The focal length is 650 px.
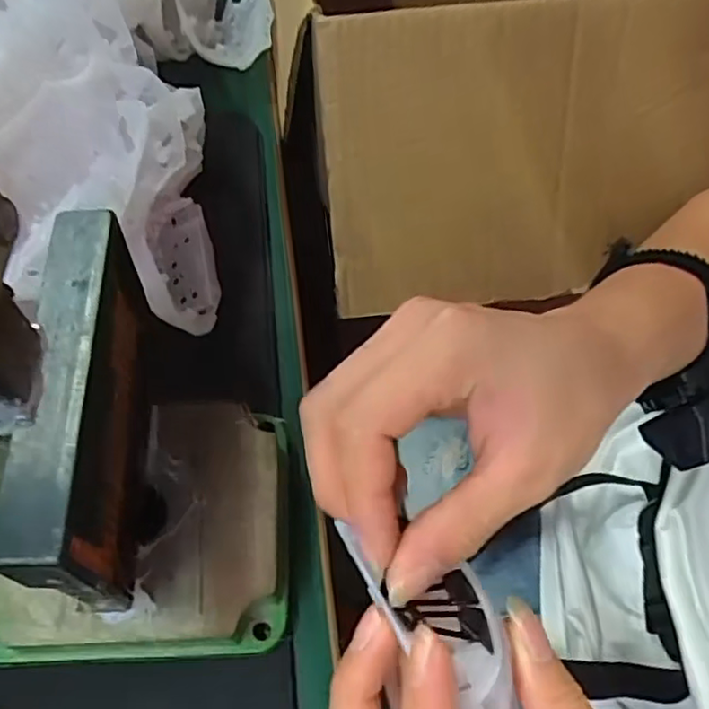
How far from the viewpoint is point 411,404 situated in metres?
0.20

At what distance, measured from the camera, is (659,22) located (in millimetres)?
404

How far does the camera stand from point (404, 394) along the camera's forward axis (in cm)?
19.5

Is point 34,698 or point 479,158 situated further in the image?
point 479,158

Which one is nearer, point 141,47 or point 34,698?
point 34,698

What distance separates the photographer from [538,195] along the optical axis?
1.511 feet

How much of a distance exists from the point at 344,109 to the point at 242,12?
0.552 ft

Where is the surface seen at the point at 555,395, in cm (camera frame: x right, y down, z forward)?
(6.4, 1.3, 20.9)

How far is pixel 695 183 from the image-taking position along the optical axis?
1.498 ft

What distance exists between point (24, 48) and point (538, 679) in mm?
324

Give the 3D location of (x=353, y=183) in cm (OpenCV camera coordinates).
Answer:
(-0.1, -11.4, 43.7)

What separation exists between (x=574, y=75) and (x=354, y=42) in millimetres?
144

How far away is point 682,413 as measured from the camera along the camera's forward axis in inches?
12.82

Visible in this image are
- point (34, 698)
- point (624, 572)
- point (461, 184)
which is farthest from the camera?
point (461, 184)

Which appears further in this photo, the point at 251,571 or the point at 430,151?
the point at 430,151

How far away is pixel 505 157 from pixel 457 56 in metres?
0.08

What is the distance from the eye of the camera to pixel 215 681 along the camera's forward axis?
285 mm

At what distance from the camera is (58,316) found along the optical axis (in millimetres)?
229

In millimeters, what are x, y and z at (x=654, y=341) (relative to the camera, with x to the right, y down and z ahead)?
(117, -5, 256)

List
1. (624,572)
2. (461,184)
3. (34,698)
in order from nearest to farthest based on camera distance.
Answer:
(34,698) < (624,572) < (461,184)

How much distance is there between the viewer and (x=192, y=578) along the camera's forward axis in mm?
279

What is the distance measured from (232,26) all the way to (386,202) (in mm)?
196

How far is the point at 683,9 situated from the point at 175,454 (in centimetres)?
39.3
